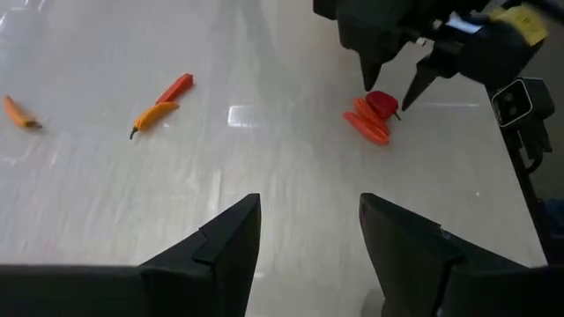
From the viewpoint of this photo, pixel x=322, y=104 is 13.4 in away.
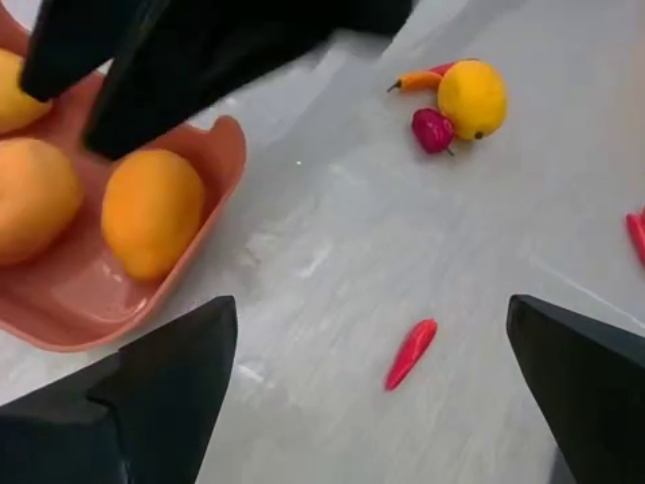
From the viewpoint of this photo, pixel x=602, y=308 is 13.7 in away.
